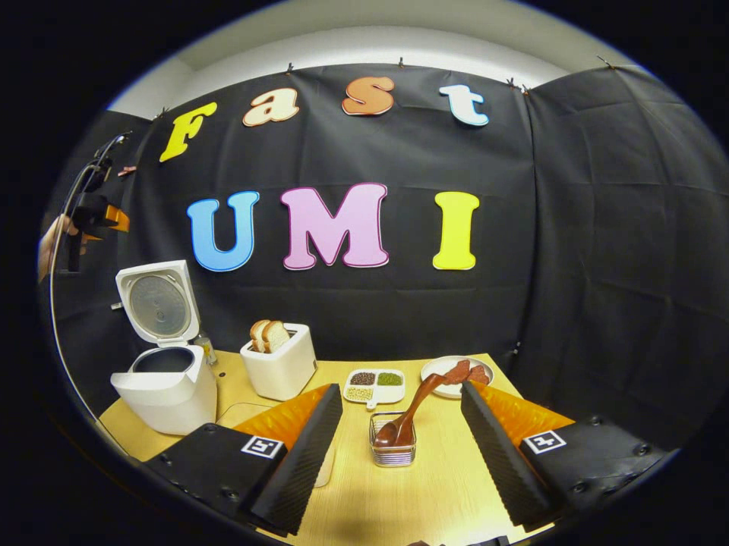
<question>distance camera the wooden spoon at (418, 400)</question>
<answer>Looks like 345 millimetres.</answer>
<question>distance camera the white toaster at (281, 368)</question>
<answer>Looks like 506 millimetres.</answer>
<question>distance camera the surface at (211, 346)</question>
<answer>Looks like 675 millimetres.</answer>
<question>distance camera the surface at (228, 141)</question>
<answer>Looks like 701 millimetres.</answer>
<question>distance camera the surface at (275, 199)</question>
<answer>Looks like 759 millimetres.</answer>
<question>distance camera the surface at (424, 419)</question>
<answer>Looks like 431 millimetres.</answer>
